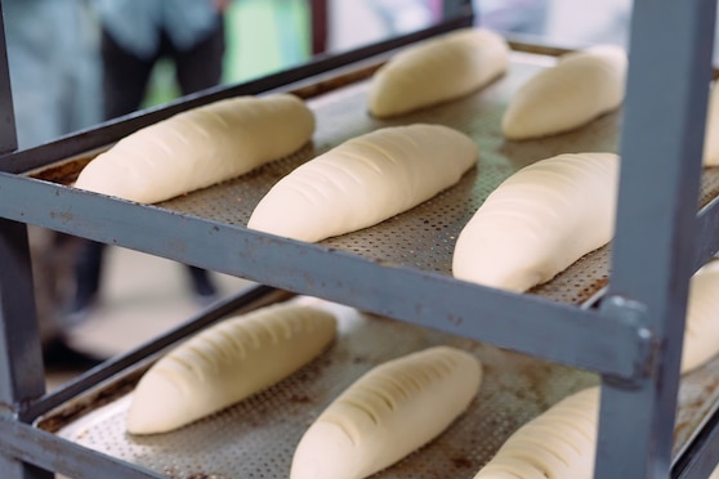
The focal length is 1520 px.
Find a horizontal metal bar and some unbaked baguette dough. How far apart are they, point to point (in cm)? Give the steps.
Horizontal metal bar: pixel (141, 352), depth: about 150.0 cm
Unbaked baguette dough: pixel (199, 148), depth: about 130.1 cm
Offset in the image plane: about 20.3 cm
Depth offset = 150.0 - 130.1 = 19.9 cm
Distance = sqrt(offset in the image plane^2 + depth offset^2) = sqrt(20.3^2 + 19.9^2) = 28.4 cm
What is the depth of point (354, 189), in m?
1.237
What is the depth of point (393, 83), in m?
1.588
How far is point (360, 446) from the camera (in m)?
1.332
